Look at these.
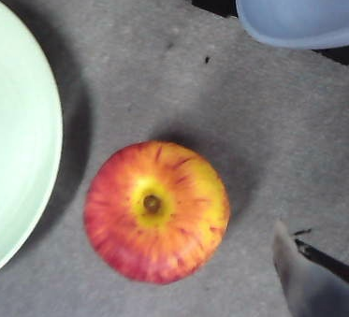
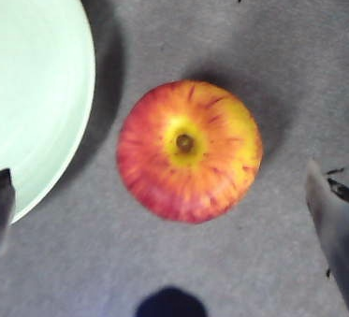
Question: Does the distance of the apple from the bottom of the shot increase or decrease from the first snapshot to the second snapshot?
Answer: Increase.

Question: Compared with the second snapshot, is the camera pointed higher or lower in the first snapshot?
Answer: Higher.

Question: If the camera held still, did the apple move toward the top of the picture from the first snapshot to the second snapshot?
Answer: Yes.

